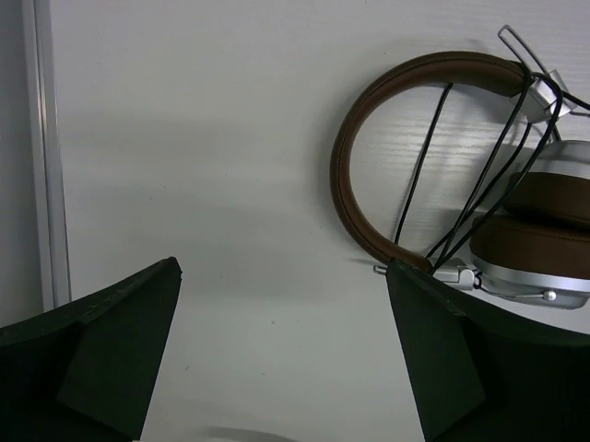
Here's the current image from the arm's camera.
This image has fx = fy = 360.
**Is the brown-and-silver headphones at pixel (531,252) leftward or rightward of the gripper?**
Right, as far as I can tell.

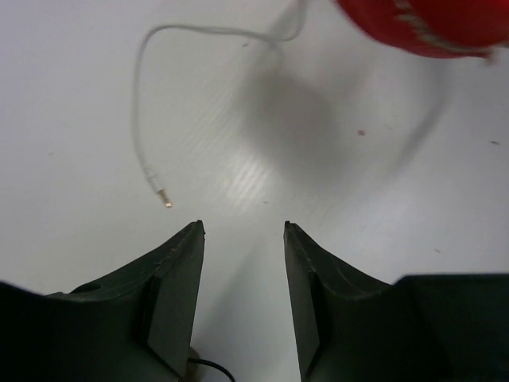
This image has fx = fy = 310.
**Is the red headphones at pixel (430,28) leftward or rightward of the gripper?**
Right, as far as I can tell.

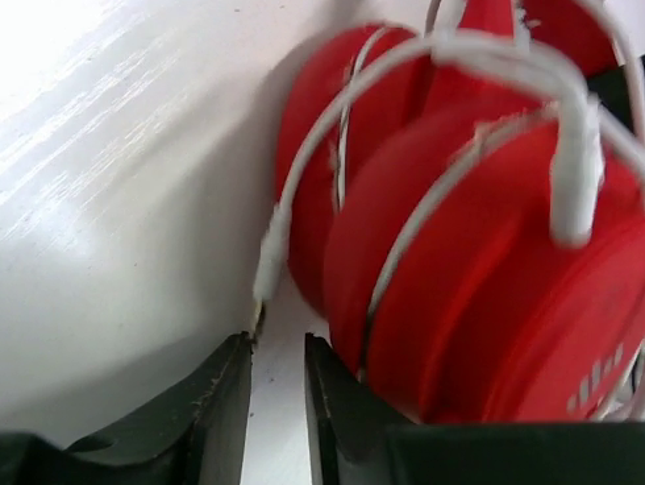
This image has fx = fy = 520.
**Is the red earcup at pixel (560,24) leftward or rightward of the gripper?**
Right, as far as I can tell.

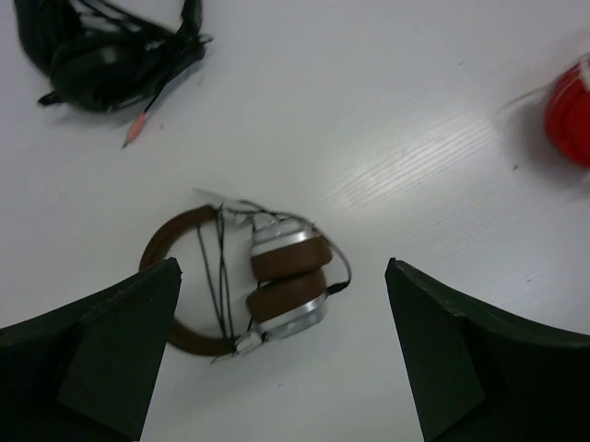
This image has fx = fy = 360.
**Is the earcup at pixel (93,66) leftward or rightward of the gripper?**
Left, as far as I can tell.

